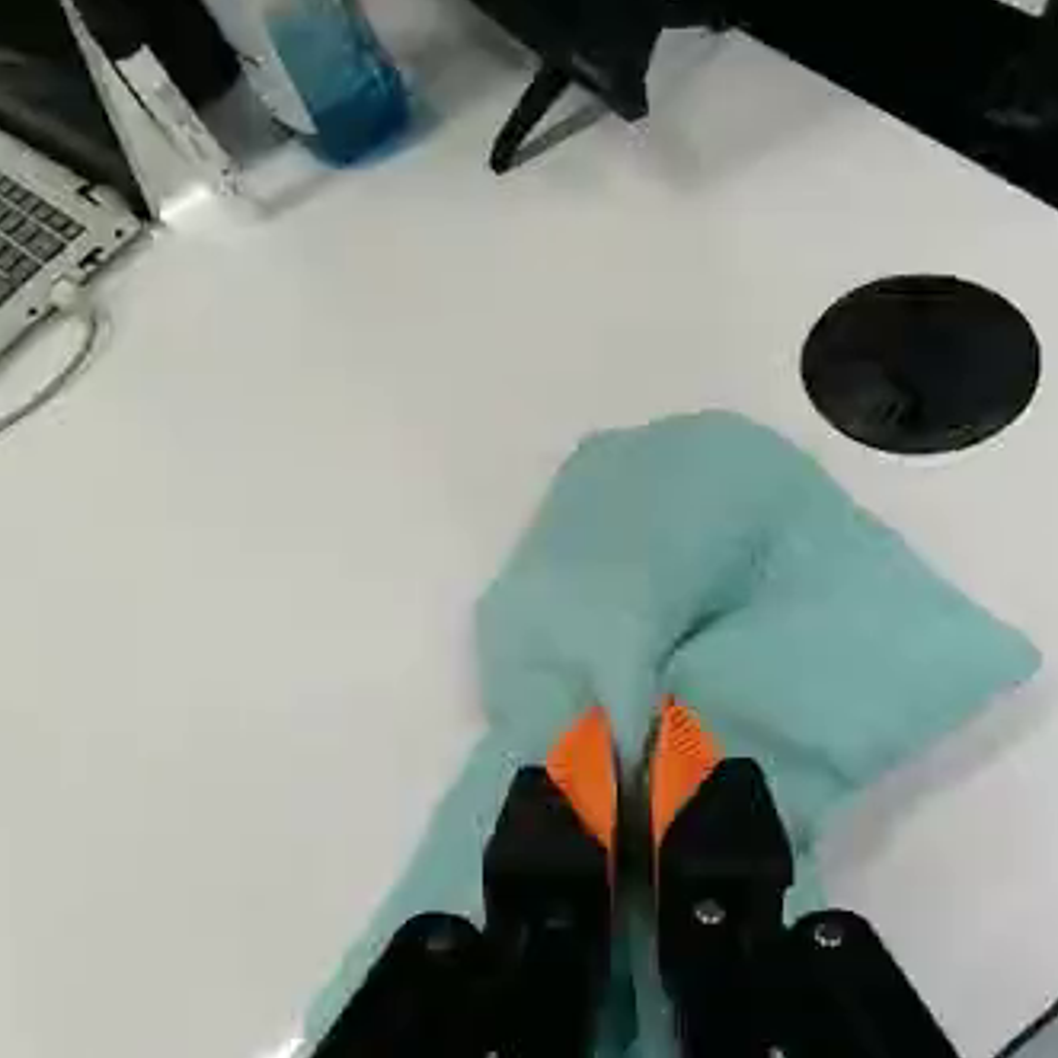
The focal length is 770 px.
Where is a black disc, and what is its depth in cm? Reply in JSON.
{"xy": [922, 362], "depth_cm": 30.2}
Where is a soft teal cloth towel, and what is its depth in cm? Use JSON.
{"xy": [695, 560], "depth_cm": 22.0}
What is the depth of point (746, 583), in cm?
22.1
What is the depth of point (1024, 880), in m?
0.22
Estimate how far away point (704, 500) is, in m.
0.23
